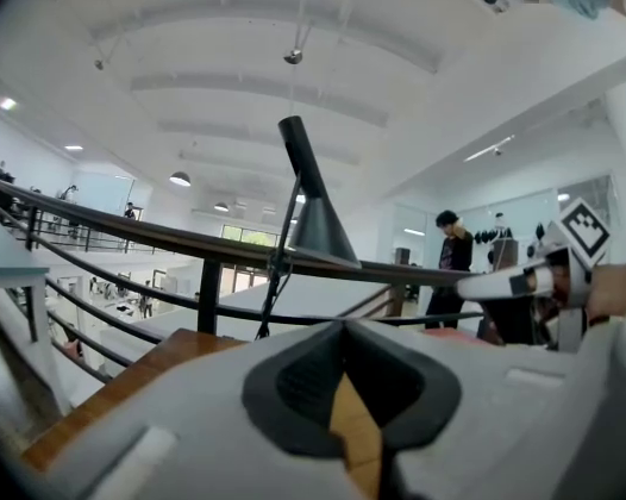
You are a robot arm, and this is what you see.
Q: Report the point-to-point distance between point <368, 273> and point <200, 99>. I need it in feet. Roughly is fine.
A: Measured point to point, point <368, 273> and point <200, 99> are 17 ft apart.
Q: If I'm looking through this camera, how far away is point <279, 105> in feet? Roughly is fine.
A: From where the picture was taken, point <279, 105> is about 10 ft away.
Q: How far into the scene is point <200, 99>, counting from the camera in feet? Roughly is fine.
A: The depth of point <200, 99> is 10 ft.
